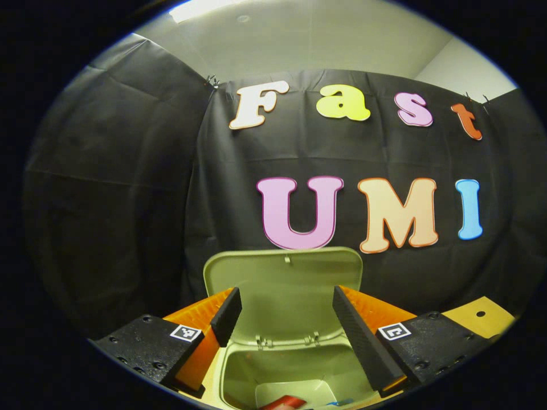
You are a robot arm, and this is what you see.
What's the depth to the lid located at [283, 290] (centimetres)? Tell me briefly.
Close to 17.5 cm.
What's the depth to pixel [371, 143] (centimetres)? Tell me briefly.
Close to 55.5 cm.
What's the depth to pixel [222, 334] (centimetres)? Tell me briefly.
Close to 8.3 cm.
